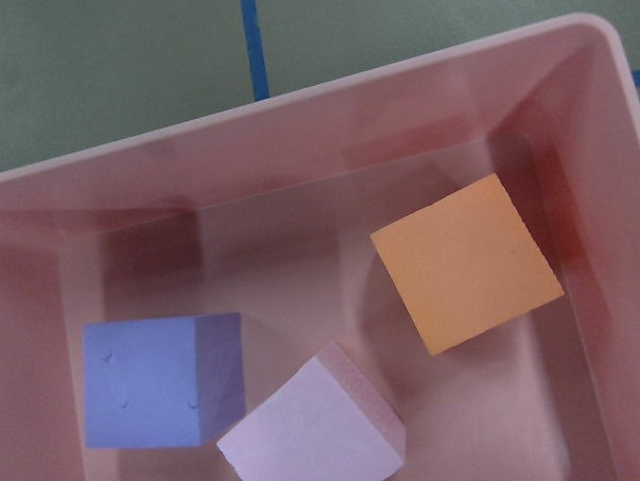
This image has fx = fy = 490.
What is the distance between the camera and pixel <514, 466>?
Roughly 26.0 cm.
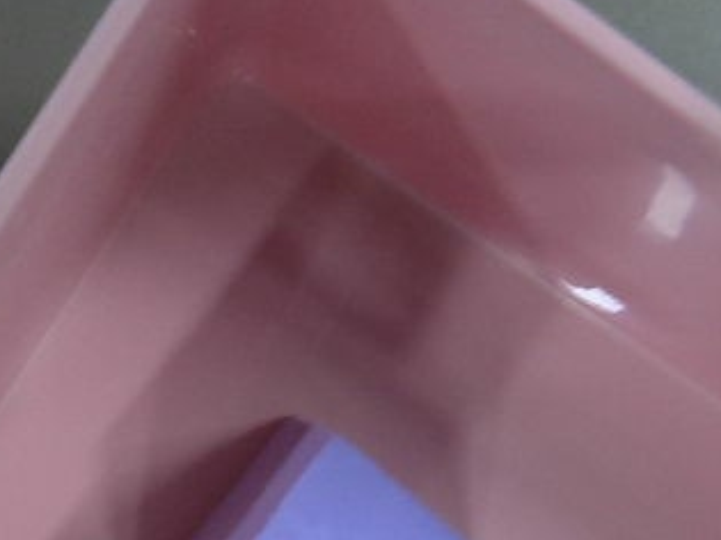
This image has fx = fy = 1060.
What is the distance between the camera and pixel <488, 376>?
Roughly 26.5 cm.
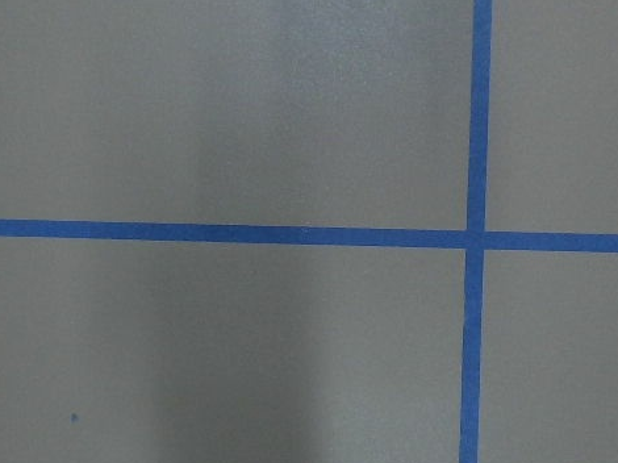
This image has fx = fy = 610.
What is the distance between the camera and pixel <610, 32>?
Roughly 33.5 cm.
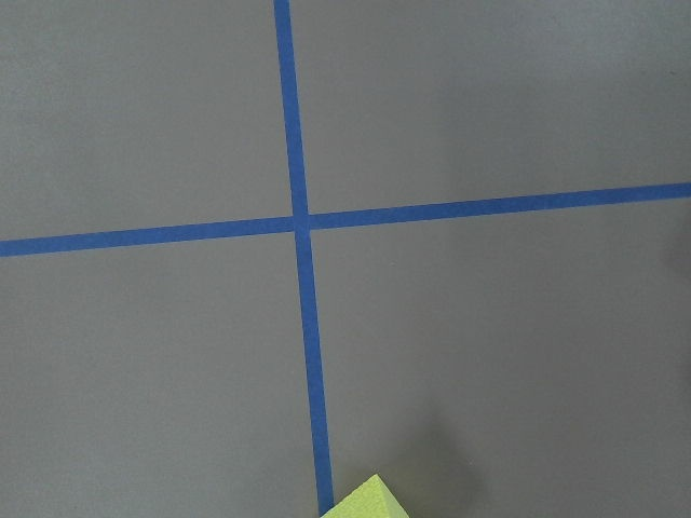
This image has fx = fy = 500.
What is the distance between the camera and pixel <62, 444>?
Roughly 31.0 cm.
